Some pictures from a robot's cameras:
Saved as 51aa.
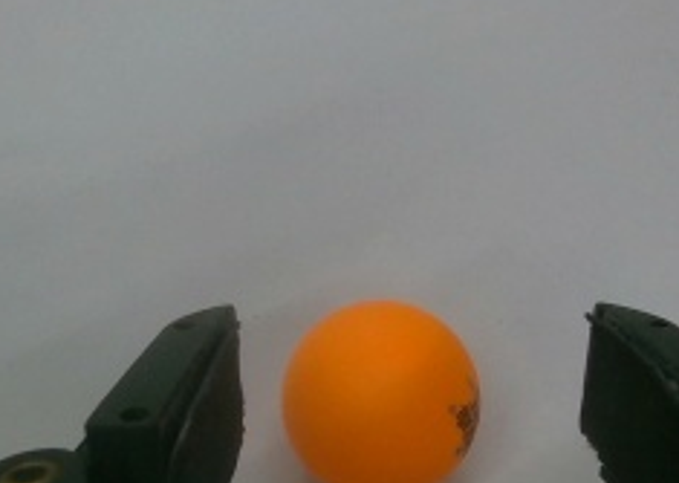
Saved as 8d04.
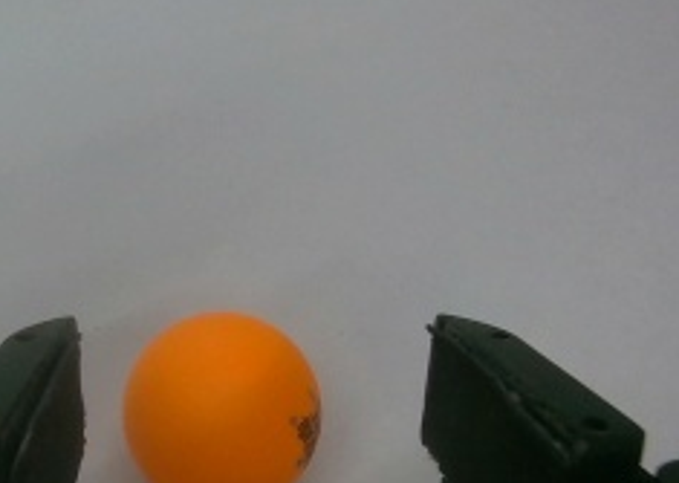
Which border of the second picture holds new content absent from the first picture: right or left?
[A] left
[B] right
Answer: B
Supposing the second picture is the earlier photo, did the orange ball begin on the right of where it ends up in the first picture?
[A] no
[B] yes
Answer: A
